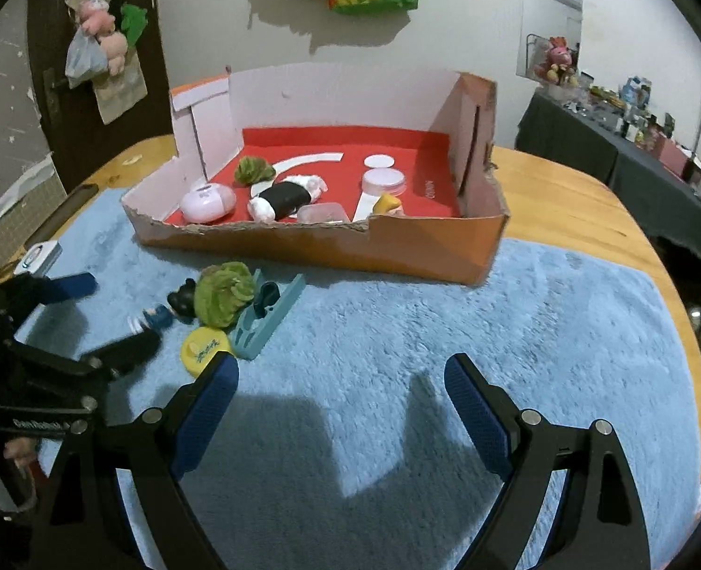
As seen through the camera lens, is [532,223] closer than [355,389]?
No

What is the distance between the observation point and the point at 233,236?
153 mm

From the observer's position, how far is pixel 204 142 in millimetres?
259

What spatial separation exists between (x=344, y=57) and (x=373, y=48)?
129 mm

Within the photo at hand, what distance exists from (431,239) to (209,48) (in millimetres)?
1548

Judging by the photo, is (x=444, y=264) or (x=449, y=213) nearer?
(x=444, y=264)

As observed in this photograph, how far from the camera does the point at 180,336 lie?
0.486ft

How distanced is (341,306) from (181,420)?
111 millimetres

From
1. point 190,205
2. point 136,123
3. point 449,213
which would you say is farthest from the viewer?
point 136,123

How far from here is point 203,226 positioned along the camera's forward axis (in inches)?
5.86

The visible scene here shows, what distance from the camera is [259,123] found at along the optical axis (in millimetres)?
306

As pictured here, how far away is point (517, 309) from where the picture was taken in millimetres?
158

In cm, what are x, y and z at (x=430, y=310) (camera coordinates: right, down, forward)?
(4.5, 1.5, 16.0)

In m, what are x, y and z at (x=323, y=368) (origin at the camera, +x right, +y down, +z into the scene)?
(-0.013, 0.041, 0.138)

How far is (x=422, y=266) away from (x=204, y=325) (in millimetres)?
130

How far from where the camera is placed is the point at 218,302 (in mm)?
134

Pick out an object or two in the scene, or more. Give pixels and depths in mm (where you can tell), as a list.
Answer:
- yellow lid (203, 346): 133 mm
- round wooden table (575, 203): 266 mm
- dark table (620, 143)

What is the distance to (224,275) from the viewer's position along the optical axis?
14.1 cm
